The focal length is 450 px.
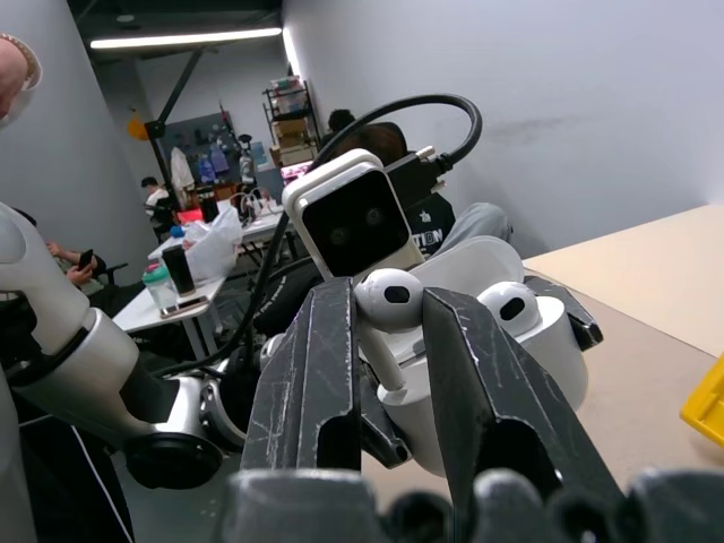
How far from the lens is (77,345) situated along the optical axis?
0.28 metres

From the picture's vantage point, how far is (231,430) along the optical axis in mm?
315

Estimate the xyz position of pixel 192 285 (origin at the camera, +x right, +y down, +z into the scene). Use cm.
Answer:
(-55.3, 5.0, 150.8)

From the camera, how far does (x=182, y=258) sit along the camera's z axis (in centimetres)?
148.1

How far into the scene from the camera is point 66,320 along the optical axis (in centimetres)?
27.2

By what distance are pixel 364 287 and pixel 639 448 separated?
1.057ft

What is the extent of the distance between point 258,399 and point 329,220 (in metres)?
0.13

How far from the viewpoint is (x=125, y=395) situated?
11.75 inches

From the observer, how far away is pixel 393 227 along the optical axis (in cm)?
19.1

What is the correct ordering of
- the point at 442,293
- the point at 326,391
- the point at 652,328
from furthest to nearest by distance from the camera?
1. the point at 652,328
2. the point at 442,293
3. the point at 326,391

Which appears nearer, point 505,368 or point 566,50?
point 505,368

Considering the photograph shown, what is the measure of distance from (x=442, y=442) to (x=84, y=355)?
0.881 ft

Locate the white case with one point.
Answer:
(556, 352)

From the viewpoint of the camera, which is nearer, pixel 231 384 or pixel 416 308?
pixel 416 308

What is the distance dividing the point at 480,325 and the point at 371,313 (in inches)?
1.07

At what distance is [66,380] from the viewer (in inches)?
10.68

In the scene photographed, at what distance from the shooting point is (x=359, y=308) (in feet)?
0.32

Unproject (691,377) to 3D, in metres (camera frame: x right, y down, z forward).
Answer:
(0.284, 0.090, 0.375)
